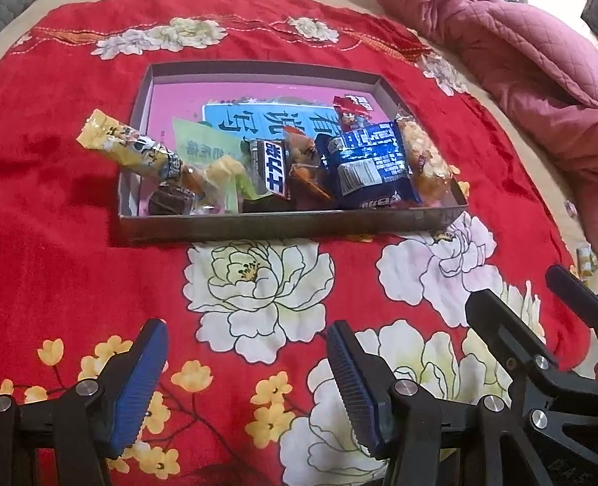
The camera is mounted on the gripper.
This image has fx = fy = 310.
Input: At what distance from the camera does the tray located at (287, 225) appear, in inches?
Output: Its depth is about 9.0 in.
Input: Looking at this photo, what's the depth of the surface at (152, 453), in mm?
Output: Roughly 131 mm.
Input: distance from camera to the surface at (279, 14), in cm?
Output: Approximately 48.1 cm.
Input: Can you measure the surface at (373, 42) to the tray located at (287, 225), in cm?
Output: The distance is about 48.4 cm.
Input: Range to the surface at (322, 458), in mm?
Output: 161 mm or so.
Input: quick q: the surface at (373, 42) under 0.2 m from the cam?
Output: No
